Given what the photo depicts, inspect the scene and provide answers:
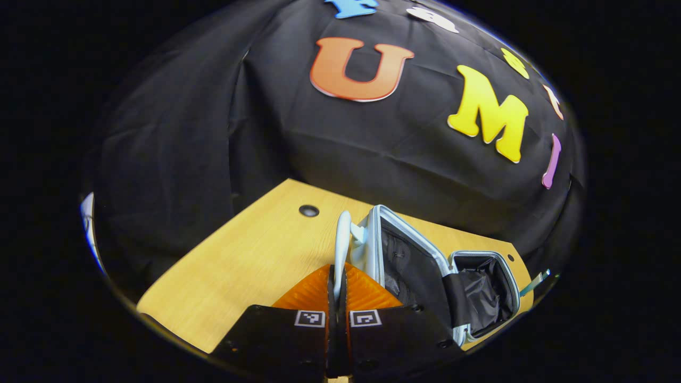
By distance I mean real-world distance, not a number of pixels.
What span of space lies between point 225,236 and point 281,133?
1.293 ft

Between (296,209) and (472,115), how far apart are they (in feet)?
1.916

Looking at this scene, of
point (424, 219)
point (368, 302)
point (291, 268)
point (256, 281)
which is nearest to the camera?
point (368, 302)

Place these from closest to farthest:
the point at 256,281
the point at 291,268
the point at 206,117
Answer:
the point at 256,281 < the point at 291,268 < the point at 206,117

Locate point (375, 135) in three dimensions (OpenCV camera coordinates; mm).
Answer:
(100, -182, 441)

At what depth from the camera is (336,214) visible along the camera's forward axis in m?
0.414

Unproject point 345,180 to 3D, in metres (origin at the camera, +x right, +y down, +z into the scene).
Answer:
(0.015, -0.046, 0.521)

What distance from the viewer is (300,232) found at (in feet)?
1.075

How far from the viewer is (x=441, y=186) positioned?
0.453 metres

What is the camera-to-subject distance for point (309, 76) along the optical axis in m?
0.389

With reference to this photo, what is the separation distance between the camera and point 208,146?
384 millimetres

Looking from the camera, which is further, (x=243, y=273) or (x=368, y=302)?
(x=243, y=273)

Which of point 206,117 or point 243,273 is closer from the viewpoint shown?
point 243,273

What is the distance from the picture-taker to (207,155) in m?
0.395

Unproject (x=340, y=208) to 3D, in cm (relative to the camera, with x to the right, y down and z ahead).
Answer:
(0.2, 4.7, 44.3)

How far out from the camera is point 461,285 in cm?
18.2

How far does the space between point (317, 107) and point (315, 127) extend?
72 millimetres

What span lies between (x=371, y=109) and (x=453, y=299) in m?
0.518

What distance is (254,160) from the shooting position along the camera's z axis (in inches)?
20.51

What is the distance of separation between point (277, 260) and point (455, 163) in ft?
1.730

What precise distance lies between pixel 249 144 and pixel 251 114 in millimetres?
119

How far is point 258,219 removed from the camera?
0.320m
